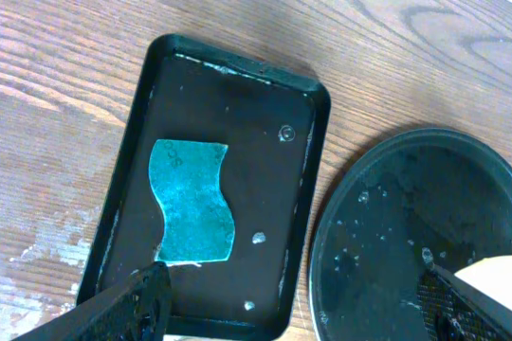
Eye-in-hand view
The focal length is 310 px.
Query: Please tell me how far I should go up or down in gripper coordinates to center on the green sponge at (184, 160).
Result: 4.6 cm down.
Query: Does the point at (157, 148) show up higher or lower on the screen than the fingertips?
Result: Higher.
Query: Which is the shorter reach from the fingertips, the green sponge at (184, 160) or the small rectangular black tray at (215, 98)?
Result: The green sponge.
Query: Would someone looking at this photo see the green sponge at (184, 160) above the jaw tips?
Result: Yes.
